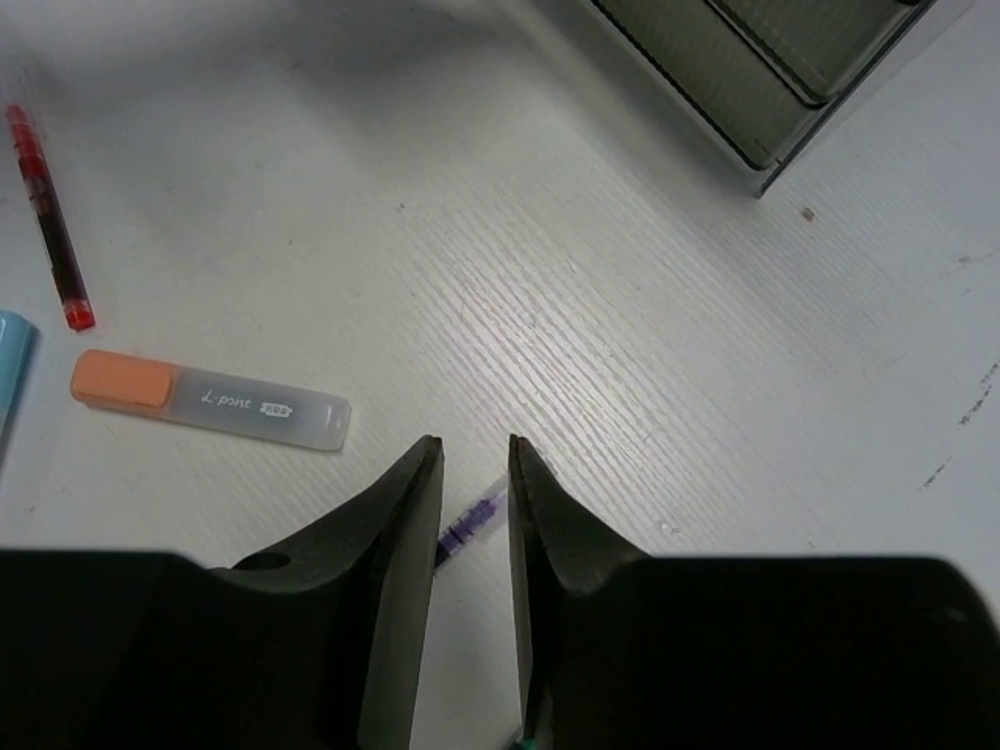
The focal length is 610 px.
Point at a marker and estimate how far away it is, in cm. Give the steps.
Location: (113, 382)
Opposite edges: (74, 374), (346, 426)
Apparent size = √((346 − 74)² + (426 − 374)²) = 277 px
Actual size ≈ 11.6 cm
Distance from the camera = focal length × actual size / apparent size = 610 × 11.6 / 277 = 25.5 cm
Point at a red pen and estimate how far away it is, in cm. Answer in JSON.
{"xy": [33, 164], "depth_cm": 28.0}
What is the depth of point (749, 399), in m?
0.265
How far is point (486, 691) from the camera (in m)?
0.246
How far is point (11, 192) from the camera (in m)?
0.284
